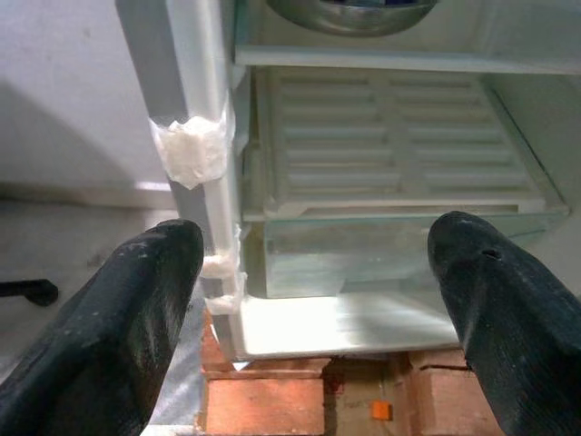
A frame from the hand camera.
Now find how far the spot at (x=354, y=87) is from the spot at (x=241, y=221). Answer in centimeters. A rough figure will do. Tell me briefly.
Roughly 23 cm.

Estimate the distance that separates the spot at (x=152, y=270) and the spot at (x=461, y=289). Answer in centimeters. A rough figure will do. Tell me briefly.
That's roughly 7 cm.

Camera-to-spot at (x=470, y=163) range? Answer in centimeters. A rough figure will do. Tell me briefly.
40 cm from the camera.

Checking: how far is the spot at (x=152, y=270) from my camera right now? Answer in centimeters. A rough figure will do. Tell me briefly.
I'd say 7 cm.

